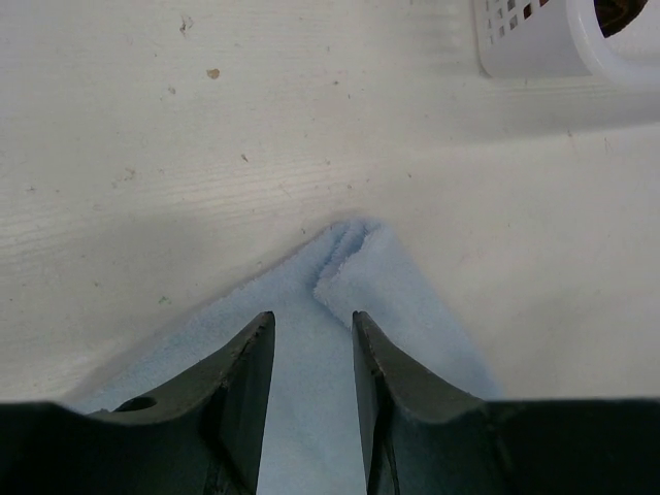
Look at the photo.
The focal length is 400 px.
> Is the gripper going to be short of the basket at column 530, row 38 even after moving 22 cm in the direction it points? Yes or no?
No
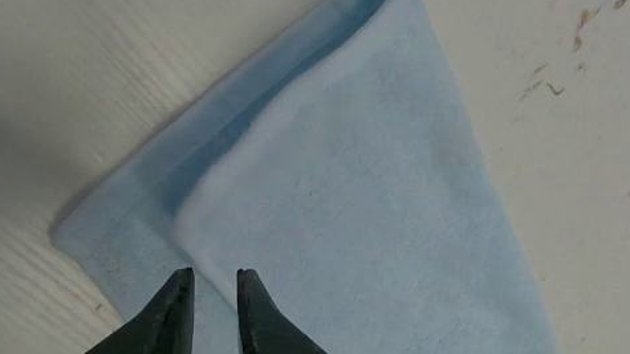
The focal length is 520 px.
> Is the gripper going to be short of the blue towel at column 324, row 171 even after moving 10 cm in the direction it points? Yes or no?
No
